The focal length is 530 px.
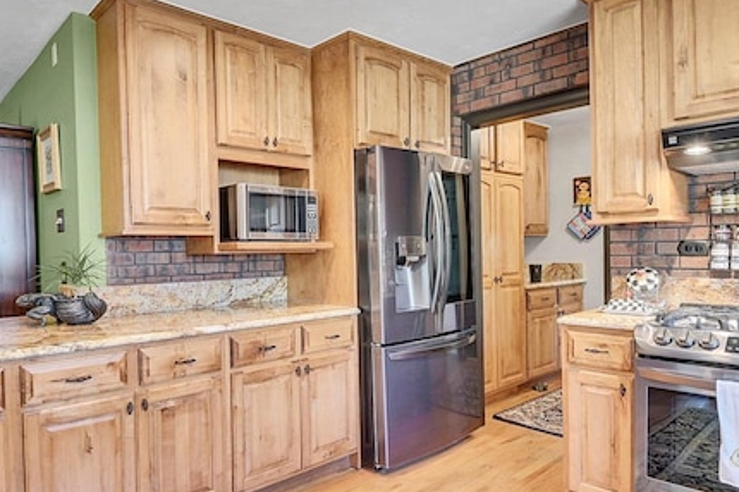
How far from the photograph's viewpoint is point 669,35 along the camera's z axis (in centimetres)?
254

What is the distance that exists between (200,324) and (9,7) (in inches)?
72.4

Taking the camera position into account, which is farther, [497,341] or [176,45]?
[497,341]

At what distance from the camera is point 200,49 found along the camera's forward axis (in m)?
2.72

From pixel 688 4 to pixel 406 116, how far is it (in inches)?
59.8

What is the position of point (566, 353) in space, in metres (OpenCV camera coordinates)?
(0.90, 0.50, 2.55)

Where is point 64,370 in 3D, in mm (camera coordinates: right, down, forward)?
(-1162, 474, 1907)

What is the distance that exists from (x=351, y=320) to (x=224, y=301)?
2.66ft

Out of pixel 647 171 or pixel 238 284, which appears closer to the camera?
pixel 647 171

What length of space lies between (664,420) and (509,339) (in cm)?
220

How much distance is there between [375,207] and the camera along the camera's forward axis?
296 centimetres

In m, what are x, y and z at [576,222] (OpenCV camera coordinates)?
(2.07, -0.23, 5.59)

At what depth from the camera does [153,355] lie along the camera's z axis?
7.03ft

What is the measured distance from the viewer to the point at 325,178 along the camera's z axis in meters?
3.20

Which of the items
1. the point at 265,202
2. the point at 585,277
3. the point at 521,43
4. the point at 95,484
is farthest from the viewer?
the point at 585,277

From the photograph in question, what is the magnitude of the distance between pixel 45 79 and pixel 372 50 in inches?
77.0

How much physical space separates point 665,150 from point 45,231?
3348 millimetres

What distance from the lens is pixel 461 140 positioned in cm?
384

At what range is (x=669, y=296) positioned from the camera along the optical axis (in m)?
2.81

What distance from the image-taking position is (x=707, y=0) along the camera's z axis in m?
2.44

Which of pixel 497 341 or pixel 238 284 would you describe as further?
pixel 497 341

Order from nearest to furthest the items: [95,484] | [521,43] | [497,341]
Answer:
[95,484], [521,43], [497,341]

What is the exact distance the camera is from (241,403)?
8.06 feet
